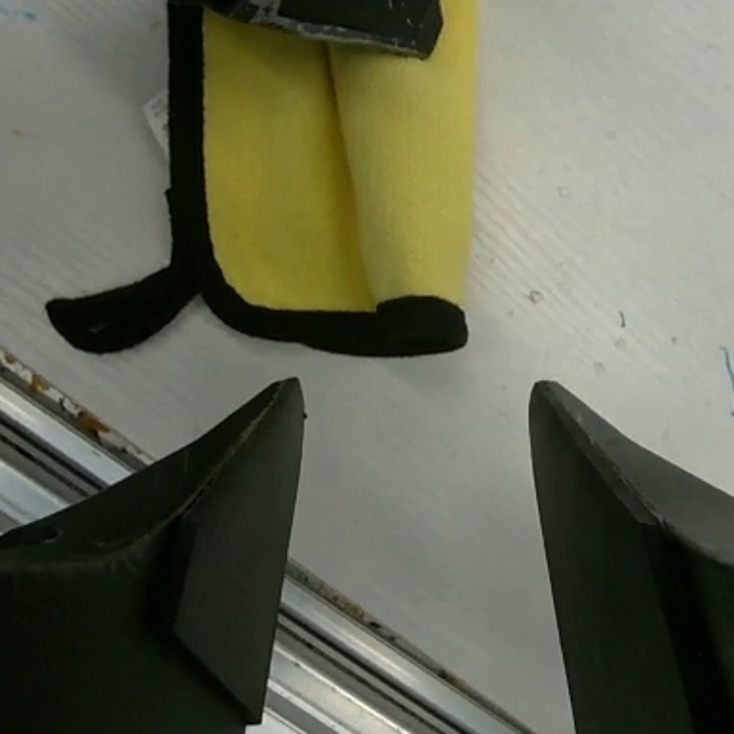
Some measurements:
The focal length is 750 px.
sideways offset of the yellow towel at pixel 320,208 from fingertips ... 29 millimetres to the left
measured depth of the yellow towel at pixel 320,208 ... 222 millimetres
